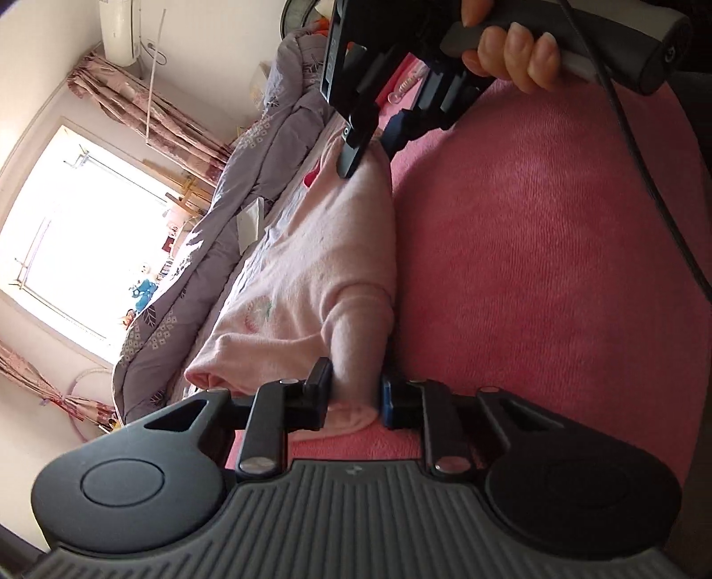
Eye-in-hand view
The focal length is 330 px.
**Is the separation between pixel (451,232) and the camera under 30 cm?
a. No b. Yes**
b

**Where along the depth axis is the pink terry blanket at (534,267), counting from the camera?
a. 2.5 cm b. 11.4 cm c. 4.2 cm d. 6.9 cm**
b

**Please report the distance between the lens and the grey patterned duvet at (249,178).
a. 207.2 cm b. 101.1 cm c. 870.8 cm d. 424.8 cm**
b

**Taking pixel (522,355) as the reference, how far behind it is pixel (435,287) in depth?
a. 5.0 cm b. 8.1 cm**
a

